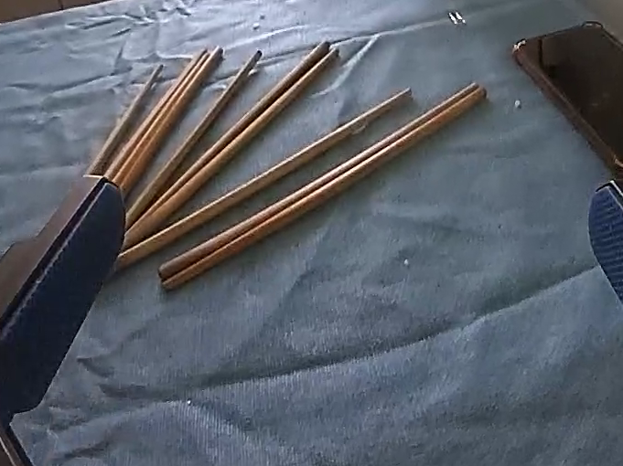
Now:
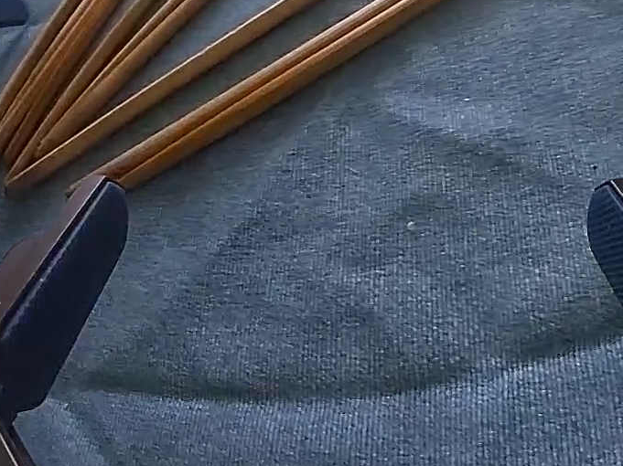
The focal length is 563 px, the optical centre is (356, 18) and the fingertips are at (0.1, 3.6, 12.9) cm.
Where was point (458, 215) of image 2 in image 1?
[431, 254]
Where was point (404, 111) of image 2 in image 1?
[387, 211]
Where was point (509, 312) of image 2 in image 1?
[471, 293]
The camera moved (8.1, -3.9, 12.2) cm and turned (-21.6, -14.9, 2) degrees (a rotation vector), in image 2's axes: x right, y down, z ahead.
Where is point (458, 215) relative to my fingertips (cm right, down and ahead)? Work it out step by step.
Match in image 1: (431, 254)
Lens distortion: too large to triangulate
Depth by eye ≈ 14.2 cm
Right of the camera ≈ 2.7 cm
Down from the camera ≈ 5.3 cm
From the fingertips = (right, down, depth) - fingertips = (2.7, 5.3, 14.2) - (0.1, 3.6, 12.9) = (2.6, 1.7, 1.3) cm
If I closed now, would that point be between the fingertips? no
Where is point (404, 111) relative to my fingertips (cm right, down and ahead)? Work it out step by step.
Match in image 1: (387, 211)
Lens distortion: small
With the camera's turn undone = (387, 211) rotated by (21.6, 14.9, -2) degrees = (538, -9)
Parallax in x = 538 - 404 = 134 px
Pixels from centre = 538 - 356 = 182 px
Depth = (focal length * move right - pixels from centre * move ahead) / parallax = (563 * 8.1 - 182 * 12.2) / 134 = (4560.3 - 2220.4) / 134 = 2339.9 / 134 = 17.5 cm
Right of the camera = (x - centre x) * depth / focal length = (404 - 356) * 17.5 / 563 = 1.5 cm
Down from the camera = (y - centre y) * depth / focal length = (111 - 18) * 17.5 / 563 = 2.9 cm
From the fingertips = (right, down, depth) - fingertips = (1.5, 2.9, 17.5) - (0.1, 3.6, 12.9) = (1.4, -0.7, 4.6) cm
If I closed now, would that point be between the fingertips? no
